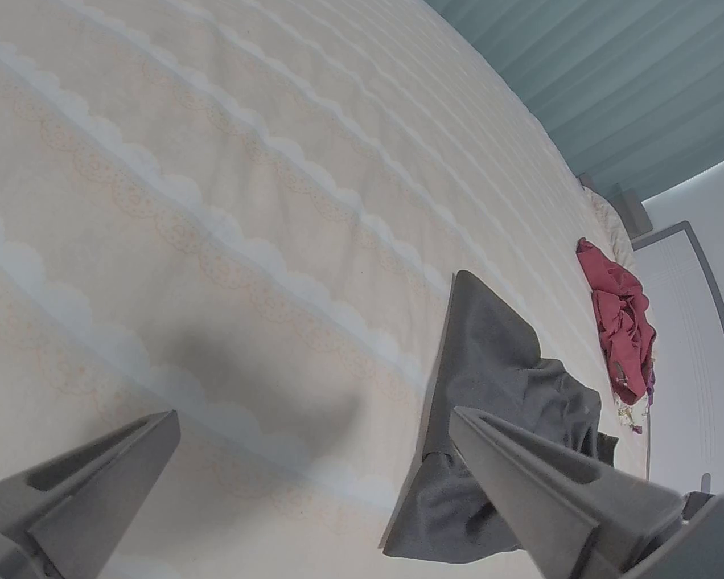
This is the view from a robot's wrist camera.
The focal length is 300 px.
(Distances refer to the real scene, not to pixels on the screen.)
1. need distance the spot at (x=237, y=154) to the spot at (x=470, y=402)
around 21.3 centimeters
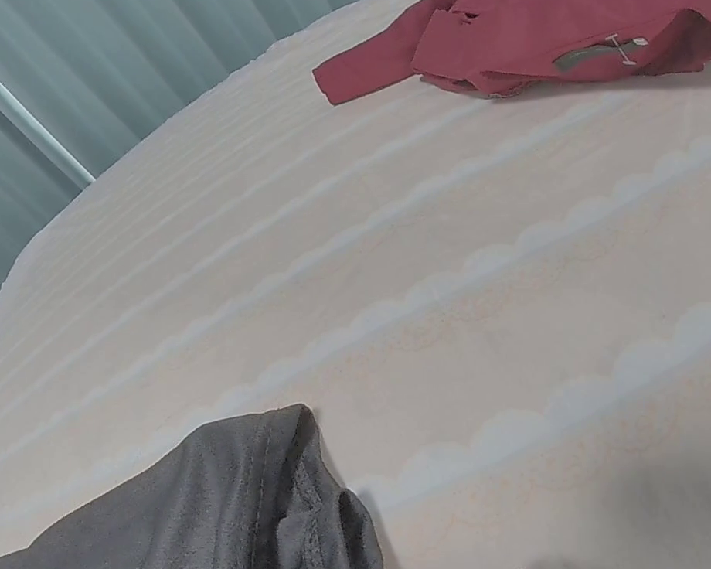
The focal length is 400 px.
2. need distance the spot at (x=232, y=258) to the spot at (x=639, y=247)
around 25.3 centimeters
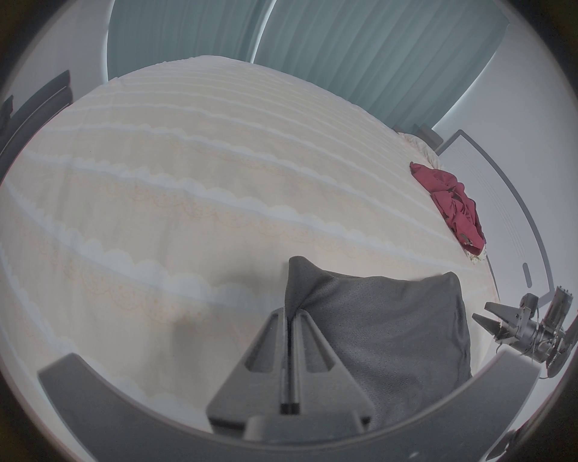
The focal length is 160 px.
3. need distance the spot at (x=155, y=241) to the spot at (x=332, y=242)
around 14.4 centimeters
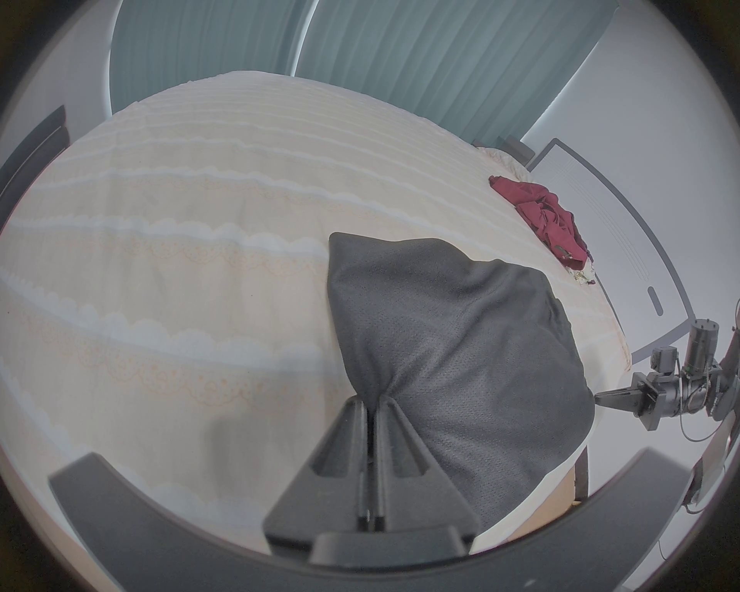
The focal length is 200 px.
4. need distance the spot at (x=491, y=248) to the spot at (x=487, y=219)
around 9.5 centimeters
